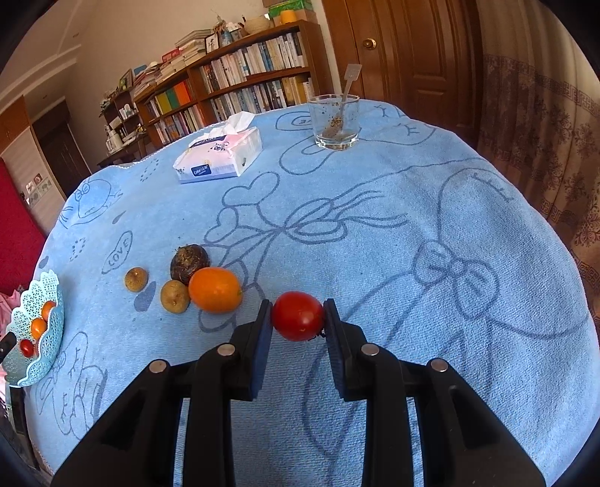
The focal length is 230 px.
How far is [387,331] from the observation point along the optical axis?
133 millimetres

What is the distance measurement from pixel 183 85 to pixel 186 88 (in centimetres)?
4.0

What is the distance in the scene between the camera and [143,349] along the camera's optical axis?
0.156m

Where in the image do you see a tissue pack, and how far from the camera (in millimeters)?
(219, 156), 290 millimeters

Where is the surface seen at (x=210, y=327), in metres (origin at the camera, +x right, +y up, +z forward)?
(-0.068, -0.062, 0.162)

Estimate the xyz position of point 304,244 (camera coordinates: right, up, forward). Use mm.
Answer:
(6, 2, 199)

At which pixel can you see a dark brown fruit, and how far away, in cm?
[189, 261], 18.7 cm

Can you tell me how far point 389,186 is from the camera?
0.229 metres

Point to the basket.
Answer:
(45, 337)

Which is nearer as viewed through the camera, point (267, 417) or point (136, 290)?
point (267, 417)

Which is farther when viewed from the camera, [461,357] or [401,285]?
[401,285]

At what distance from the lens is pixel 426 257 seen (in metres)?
0.158

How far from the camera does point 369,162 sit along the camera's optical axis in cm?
26.7

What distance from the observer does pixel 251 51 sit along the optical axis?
920 mm

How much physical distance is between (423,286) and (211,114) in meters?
1.659

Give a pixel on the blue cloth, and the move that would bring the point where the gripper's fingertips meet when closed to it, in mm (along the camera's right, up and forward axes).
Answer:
(375, 262), offset (59, 25, 41)

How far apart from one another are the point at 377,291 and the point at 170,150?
541 millimetres

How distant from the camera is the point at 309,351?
136mm

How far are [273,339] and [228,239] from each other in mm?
118

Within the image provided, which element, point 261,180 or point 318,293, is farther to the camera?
point 261,180

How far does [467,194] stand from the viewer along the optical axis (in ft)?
0.565

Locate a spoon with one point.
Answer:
(336, 123)
